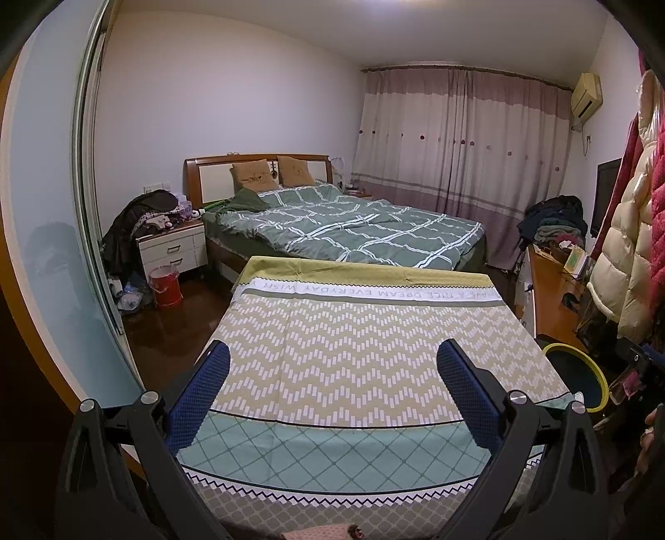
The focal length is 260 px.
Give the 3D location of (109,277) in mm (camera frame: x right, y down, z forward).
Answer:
(-1656, 26, 1390)

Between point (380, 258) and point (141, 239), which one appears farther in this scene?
point (141, 239)

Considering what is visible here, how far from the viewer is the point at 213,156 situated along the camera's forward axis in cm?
209.3

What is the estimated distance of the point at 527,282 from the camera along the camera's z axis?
149.9cm

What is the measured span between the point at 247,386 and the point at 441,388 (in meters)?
0.26

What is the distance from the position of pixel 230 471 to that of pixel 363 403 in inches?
7.00

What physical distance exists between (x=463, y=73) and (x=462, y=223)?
2184 mm

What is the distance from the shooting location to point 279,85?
2295 mm

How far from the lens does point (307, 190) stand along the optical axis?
2555mm

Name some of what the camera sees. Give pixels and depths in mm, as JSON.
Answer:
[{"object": "bed", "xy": [353, 233], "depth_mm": 1515}, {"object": "table", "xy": [353, 332], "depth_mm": 418}]

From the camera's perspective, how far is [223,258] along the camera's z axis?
1.82m

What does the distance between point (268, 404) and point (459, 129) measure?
11.313 feet

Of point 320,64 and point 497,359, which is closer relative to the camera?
point 497,359

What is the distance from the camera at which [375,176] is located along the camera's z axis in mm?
3485

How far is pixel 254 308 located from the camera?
0.46m

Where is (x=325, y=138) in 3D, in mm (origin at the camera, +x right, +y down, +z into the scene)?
(-62, -1805, 3076)

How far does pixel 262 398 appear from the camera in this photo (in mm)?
282

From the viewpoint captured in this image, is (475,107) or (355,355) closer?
(355,355)
